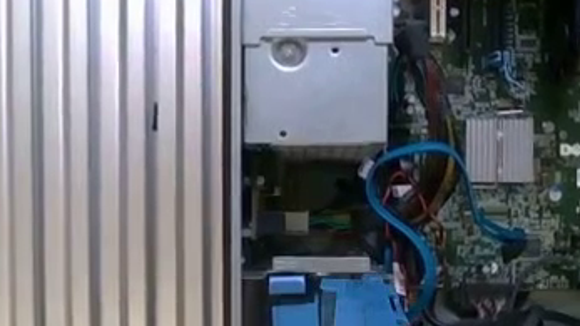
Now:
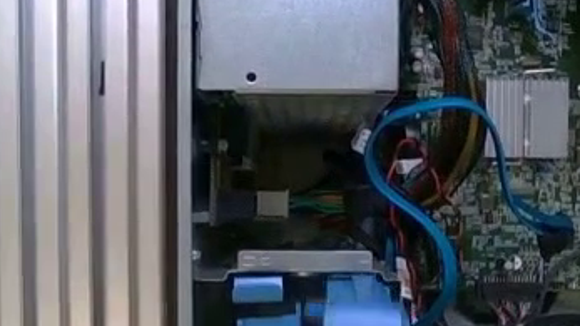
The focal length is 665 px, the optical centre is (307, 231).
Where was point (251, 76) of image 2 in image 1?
[283, 133]
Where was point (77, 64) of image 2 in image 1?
[135, 106]
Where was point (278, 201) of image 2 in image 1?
[301, 219]
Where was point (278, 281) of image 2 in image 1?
[301, 279]
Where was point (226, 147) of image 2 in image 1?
[263, 182]
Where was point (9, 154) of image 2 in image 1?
[80, 180]
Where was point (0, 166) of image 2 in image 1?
[73, 189]
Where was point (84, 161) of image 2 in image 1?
[140, 185]
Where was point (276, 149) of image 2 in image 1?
[297, 176]
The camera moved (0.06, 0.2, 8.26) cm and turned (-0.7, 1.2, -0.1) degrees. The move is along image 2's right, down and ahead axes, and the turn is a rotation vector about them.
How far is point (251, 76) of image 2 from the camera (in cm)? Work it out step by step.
In image 1: (283, 133)
Lens distortion: small
Without the rotation = (283, 133) rotated by (0.7, -1.2, 0.1) degrees = (269, 125)
Shift in y = 125 - 76 = 49 px
Pixels from centre = 125 - 231 = -106 px
Depth = (focal length * move down - pixels from centre * move ahead) / shift = (665 * 0.2 - (-106) * 8.26) / 49 = (133 - (-875.56)) / 49 = 1008.56 / 49 = 20.6 cm
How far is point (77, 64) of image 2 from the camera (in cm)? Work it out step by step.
In image 1: (135, 106)
Lens distortion: small
Without the rotation = (135, 106) rotated by (0.7, -1.2, 0.1) degrees = (120, 97)
Shift in x = 120 - 77 = 43 px
Pixels from centre = 120 - 307 = -187 px
Depth = (focal length * move right - pixels from centre * move ahead) / shift = (665 * 0.06 - (-187) * 8.26) / 43 = (39.9 - (-1544.62)) / 43 = 1584.52 / 43 = 36.8 cm
